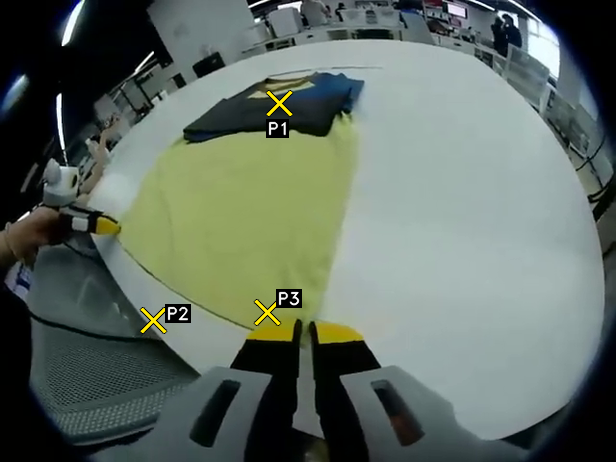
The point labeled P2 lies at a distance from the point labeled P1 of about three hundred forty-five millimetres.
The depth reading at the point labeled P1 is two hundred eighty-four millimetres.
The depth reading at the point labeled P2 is one hundred forty-eight millimetres.
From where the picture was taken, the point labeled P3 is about one hundred twenty-nine millimetres away.
